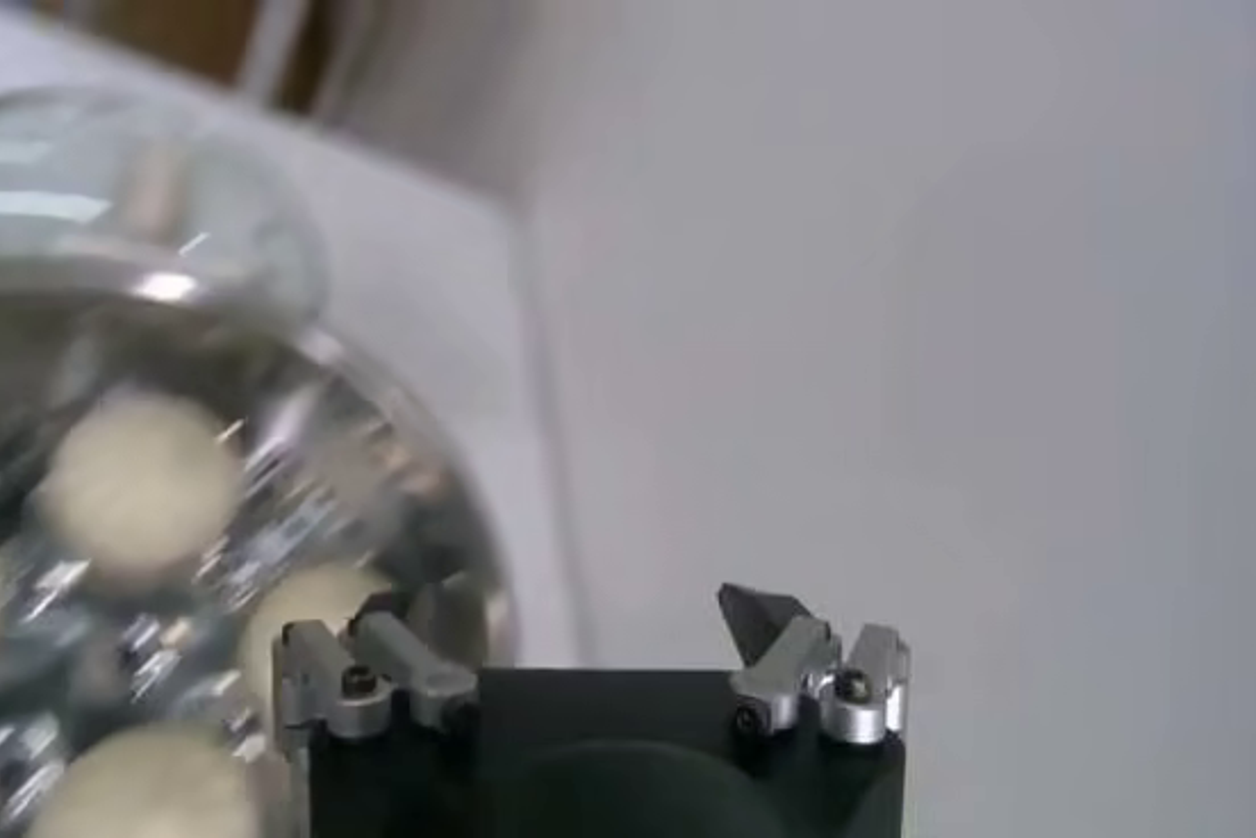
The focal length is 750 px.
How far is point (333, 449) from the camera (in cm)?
41.1
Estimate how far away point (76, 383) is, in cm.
35.1
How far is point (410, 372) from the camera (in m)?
0.669
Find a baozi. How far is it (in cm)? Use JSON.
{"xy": [139, 479], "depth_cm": 31.2}
